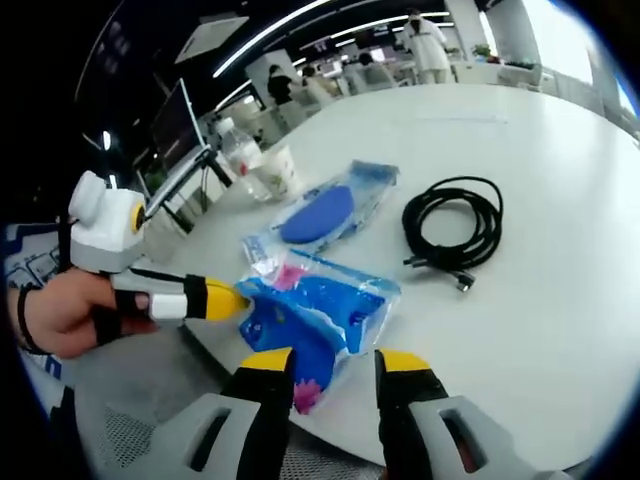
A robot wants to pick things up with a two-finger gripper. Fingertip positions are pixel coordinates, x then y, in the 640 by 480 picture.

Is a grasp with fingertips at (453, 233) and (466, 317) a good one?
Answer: Yes

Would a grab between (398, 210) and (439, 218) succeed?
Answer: Yes

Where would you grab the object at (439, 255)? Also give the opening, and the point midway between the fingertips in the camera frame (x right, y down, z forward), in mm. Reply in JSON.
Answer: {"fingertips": [[465, 219], [508, 220]], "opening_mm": 48, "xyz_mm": [155, -29, 163]}

